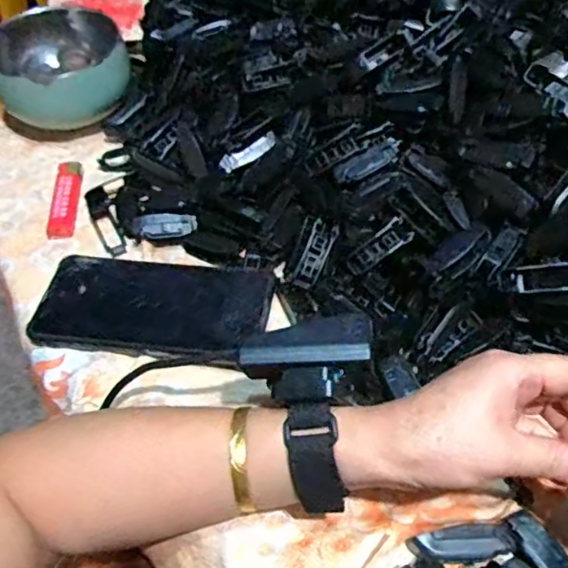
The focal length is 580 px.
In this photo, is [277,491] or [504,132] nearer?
[277,491]

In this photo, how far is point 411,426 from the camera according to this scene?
0.269m

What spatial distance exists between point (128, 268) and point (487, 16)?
0.309 metres

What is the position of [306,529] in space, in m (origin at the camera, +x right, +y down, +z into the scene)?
(0.013, 0.141, 0.327)

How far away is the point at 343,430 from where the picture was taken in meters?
0.281

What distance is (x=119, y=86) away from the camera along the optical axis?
1.760ft

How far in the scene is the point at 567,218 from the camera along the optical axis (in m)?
0.369

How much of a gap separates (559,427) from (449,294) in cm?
11.4

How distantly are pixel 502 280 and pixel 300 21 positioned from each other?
0.273m

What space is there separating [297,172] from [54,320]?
206 millimetres

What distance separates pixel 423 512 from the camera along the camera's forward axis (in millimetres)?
320

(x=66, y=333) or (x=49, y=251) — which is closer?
(x=66, y=333)

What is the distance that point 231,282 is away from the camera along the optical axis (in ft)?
1.368

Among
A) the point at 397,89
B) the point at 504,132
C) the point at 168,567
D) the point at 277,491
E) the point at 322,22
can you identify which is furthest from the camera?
the point at 322,22

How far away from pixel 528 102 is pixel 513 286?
124mm

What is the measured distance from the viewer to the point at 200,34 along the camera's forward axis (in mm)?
529

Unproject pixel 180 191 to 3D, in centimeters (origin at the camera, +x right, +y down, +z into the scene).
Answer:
(-8.1, -7.2, 45.9)

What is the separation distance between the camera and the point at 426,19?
43.6 cm

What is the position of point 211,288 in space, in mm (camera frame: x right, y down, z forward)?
(-51, 3, 416)

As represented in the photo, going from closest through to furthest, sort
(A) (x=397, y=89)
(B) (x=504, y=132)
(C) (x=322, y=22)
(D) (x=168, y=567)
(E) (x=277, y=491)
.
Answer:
(E) (x=277, y=491) → (D) (x=168, y=567) → (B) (x=504, y=132) → (A) (x=397, y=89) → (C) (x=322, y=22)

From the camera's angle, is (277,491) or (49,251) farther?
(49,251)

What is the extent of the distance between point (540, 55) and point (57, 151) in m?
0.403

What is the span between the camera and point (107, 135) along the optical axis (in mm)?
534
